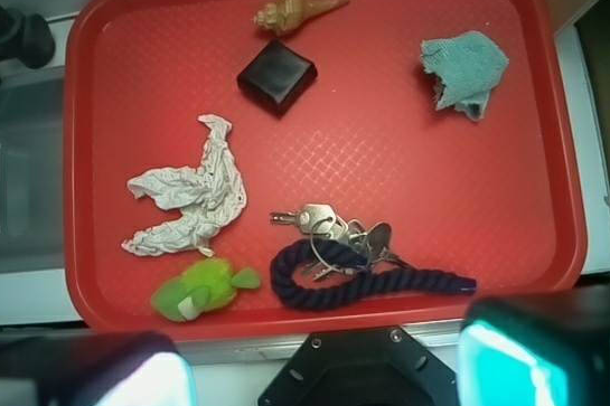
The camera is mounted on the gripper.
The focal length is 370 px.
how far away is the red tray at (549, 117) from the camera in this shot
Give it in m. ~0.296 metres
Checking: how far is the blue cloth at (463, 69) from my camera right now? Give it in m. ~0.269 metres
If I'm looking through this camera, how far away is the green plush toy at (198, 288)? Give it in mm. ~268 millimetres
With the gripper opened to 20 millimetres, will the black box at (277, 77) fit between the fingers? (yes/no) no
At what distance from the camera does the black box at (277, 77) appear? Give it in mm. ~280 millimetres
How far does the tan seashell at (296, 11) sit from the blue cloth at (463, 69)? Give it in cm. ~13.9 centimetres
